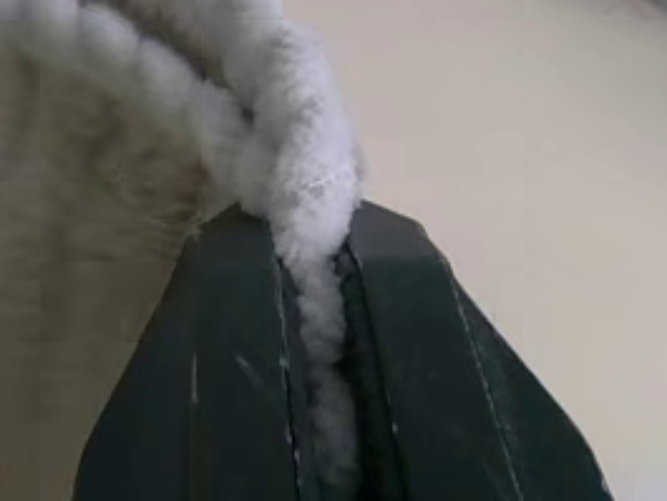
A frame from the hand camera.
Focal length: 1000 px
Q1. From the point at (132, 449), how far is the point at (225, 152)? In millimeters, please. Answer in JSON.
A1. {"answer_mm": 32}

Q2. Camera distance of the point at (388, 386)? In millimeters, please. Answer in JSON.
A2. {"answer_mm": 68}

Q3. How far does the point at (419, 434) lie from the point of view of this shot? In millimeters, please. Answer in JSON.
A3. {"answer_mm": 66}

Q4. Tell me the distance between the camera and the point at (497, 444). In millimeters, please. Answer in JSON.
A4. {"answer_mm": 67}

Q5. Between the point at (288, 406) and the point at (497, 444), how far is it? In millimeters, please. Answer in JSON.
A5. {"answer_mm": 13}

Q6. What depth would a depth sensor at the camera report for the point at (225, 152)? In millimeters, please. Answer in JSON.
A6. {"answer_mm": 87}

